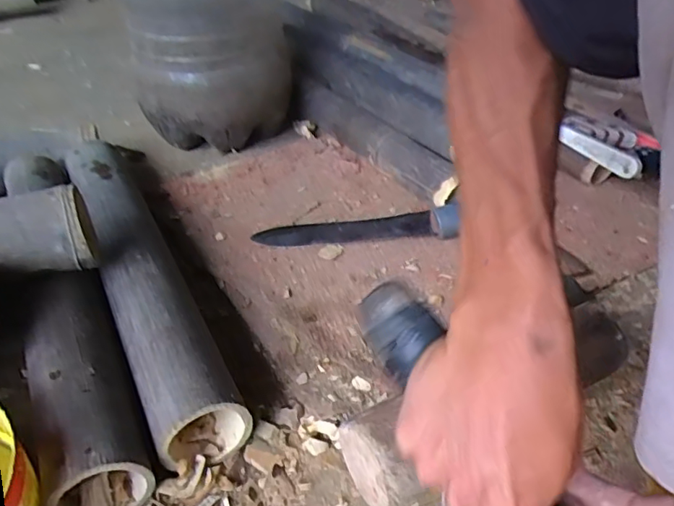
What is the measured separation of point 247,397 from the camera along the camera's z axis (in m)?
0.486

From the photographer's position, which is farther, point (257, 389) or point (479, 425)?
point (257, 389)

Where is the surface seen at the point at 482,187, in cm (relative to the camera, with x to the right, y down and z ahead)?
(7.2, -3.2, 27.3)

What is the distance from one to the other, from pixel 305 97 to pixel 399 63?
0.159 metres

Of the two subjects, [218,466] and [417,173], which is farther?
[417,173]

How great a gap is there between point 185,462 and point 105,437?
0.223 feet

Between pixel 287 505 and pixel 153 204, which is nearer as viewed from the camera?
pixel 287 505

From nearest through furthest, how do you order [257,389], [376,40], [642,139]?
[257,389] → [642,139] → [376,40]

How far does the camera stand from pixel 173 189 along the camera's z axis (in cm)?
78.4

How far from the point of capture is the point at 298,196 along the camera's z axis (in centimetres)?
75.3

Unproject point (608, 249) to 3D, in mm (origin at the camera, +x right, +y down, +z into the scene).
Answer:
(319, -5, 648)

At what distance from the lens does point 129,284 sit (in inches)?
20.23

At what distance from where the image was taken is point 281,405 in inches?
19.25

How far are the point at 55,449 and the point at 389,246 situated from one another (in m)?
0.399

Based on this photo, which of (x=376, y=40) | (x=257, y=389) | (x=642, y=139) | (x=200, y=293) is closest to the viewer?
(x=257, y=389)

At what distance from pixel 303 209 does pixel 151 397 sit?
35.8 centimetres

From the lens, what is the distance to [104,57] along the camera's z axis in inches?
51.44

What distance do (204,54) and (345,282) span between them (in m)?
0.410

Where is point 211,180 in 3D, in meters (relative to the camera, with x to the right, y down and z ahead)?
(-0.183, -0.106, 0.804)

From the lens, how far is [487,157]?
0.909ft

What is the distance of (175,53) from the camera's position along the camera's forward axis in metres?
0.789

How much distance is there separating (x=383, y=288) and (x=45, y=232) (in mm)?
331

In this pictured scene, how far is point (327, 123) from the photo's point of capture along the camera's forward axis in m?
0.870
